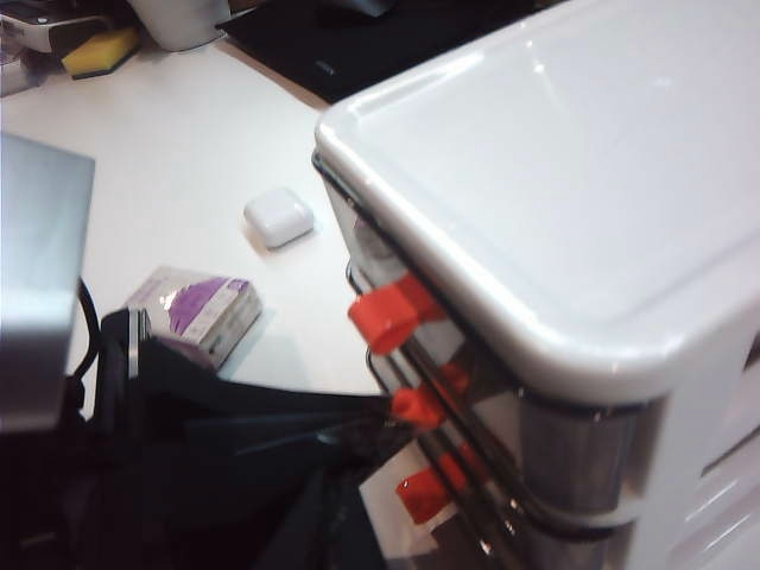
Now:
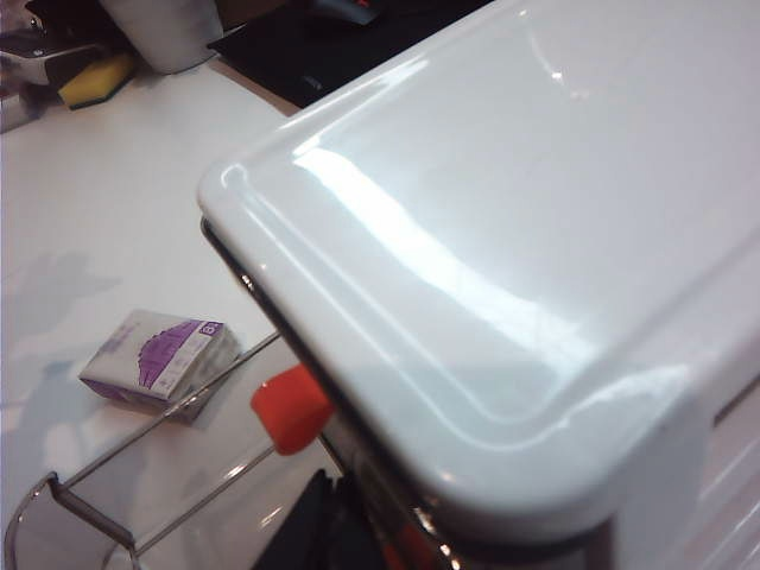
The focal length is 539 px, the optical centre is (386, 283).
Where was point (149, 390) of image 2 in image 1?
[180, 336]
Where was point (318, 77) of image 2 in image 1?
[332, 63]
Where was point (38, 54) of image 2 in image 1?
[42, 21]
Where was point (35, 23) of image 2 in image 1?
out of view
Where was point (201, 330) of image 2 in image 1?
[228, 286]
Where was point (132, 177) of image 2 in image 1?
[142, 147]
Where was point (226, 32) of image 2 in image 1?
[234, 14]
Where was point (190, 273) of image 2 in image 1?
[207, 238]
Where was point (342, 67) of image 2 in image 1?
[354, 55]
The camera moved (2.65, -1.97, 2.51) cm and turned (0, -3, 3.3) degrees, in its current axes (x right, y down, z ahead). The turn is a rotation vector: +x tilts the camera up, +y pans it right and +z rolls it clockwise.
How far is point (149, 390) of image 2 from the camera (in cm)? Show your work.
Match in image 1: (180, 336)
Lens distortion: small
Corrected for the turn = (180, 336) rotated by (0, 3, -3.3) degrees = (215, 346)
Disparity in x = 215 - 149 = 66 px
Pixels from centre = 215 - 386 = -171 px
Depth = (focal length * move right - pixels from centre * move ahead) / disparity = (539 * 2.65 - (-171) * 2.51) / 66 = (1428.35 - (-429.21)) / 66 = 1857.56 / 66 = 28.1 cm
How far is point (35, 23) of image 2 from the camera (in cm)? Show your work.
Match in image 1: out of view, so can't triangulate
Estimated depth: about 88.7 cm
